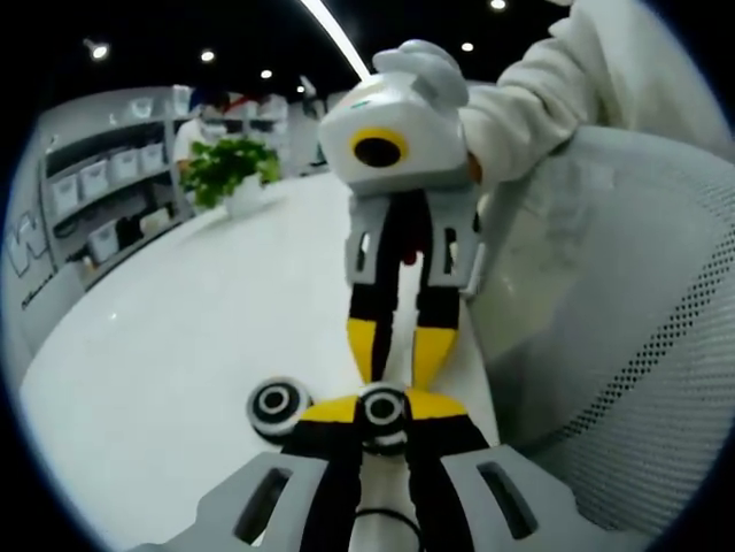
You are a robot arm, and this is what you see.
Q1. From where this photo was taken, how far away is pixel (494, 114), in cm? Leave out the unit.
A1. 16.3

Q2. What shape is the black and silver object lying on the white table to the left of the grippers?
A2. It is round, with a ring-shaped center.

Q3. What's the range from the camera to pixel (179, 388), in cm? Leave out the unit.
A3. 14.5

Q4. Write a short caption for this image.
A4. Two yellow-tipped grippers over a white table

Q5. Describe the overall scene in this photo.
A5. A fisheye view shows two grey and black grippers with yellow tips meeting over a white table, with small round black and silver parts near them. A grey mesh surface is on the right, beside a person's arm in a pale sleeve. In the background there are a green potted plant, another person, and shelves holding white bins.

